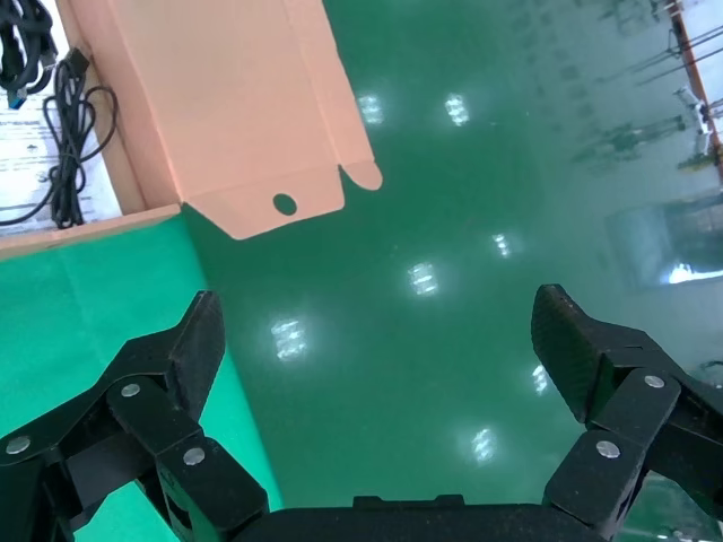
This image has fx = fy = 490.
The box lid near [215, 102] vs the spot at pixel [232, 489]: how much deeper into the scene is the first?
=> ~0.35 metres
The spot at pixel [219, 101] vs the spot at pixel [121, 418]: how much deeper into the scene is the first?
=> ~0.34 metres
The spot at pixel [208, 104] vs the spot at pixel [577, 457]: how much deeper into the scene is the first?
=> ~0.34 metres
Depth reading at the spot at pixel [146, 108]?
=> ~0.38 metres
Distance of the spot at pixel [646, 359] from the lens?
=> ~0.11 metres
